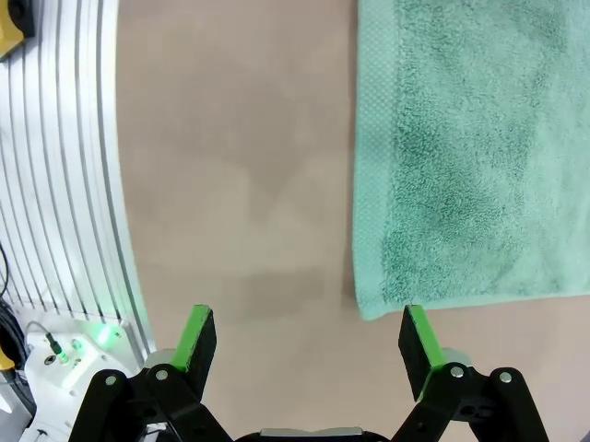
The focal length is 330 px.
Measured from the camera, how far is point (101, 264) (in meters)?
0.357

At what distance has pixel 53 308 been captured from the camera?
0.393m

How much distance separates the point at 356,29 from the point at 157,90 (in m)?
0.103

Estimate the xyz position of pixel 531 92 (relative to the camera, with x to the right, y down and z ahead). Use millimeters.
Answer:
(130, -75, 142)

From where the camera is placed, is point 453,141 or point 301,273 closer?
point 453,141

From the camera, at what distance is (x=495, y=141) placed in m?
0.155

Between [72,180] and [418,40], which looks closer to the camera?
[418,40]

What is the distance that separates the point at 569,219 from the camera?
0.170 m

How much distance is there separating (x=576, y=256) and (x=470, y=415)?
179 millimetres

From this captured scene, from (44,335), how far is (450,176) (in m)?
0.522

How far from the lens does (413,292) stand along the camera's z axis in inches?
7.50

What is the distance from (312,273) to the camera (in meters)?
0.190

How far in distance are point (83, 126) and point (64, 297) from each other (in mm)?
247

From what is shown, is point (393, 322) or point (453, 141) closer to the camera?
point (453, 141)

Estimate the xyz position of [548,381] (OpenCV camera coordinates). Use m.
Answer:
(0.245, 0.150, 0.235)

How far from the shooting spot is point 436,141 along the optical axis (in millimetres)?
156

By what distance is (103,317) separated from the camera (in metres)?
0.390
